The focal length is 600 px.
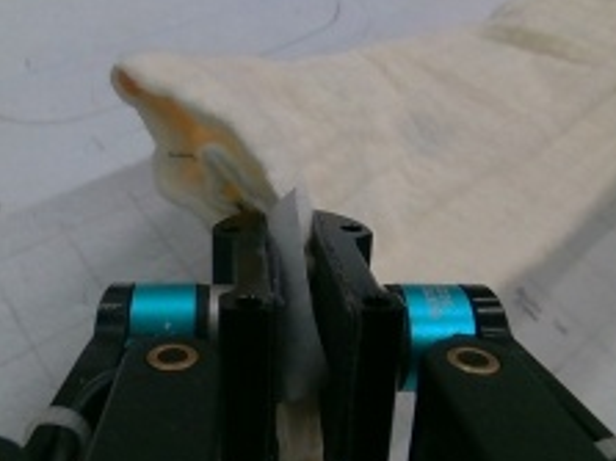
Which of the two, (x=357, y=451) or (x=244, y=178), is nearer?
(x=357, y=451)

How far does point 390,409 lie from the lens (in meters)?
0.08

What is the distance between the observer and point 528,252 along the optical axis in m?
0.17

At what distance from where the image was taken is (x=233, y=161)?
0.395 ft

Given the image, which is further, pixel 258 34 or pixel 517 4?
pixel 517 4

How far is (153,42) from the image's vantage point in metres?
0.19

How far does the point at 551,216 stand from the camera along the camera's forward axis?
0.18 meters

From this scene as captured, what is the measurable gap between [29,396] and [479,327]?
0.09 m

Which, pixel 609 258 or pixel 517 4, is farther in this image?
pixel 517 4

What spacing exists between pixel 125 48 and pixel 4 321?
10.1cm

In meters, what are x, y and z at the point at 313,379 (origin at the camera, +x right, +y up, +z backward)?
(0.001, -0.022, -0.091)

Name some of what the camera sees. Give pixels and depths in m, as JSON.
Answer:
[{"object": "cloth", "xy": [473, 111], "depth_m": 0.198}]

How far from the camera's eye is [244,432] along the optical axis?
80mm

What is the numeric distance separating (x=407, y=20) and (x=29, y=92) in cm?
14.4

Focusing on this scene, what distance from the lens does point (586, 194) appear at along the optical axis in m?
0.19

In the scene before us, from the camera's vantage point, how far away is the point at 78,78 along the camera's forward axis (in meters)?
0.17

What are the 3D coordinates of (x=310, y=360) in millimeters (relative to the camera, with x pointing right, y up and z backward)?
(0, -20, -92)
